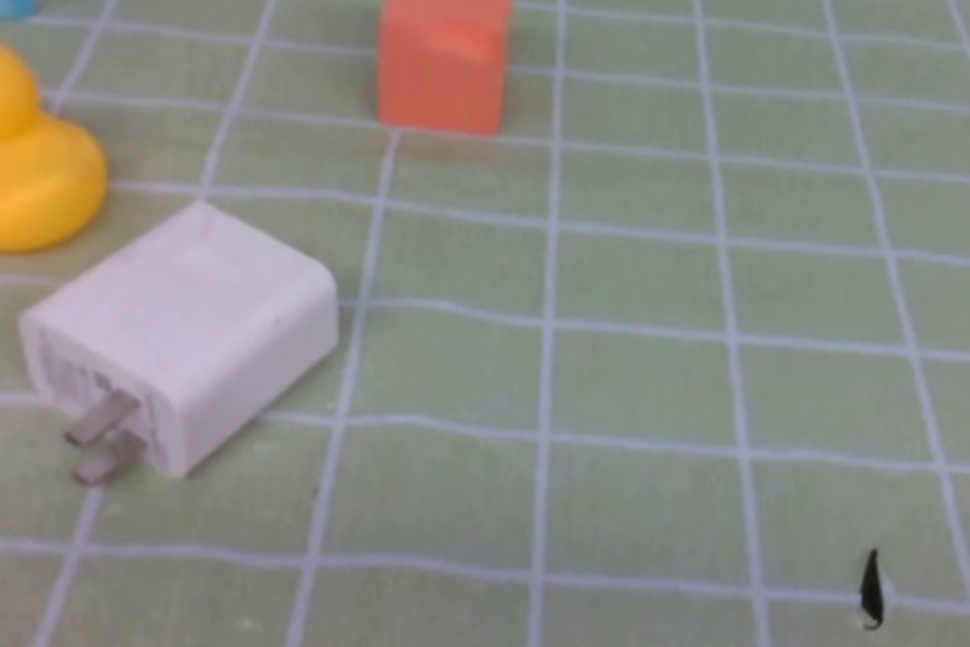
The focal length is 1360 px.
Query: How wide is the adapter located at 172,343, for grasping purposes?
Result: Roughly 2.5 inches.
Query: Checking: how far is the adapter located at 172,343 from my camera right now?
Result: Roughly 11.8 inches.
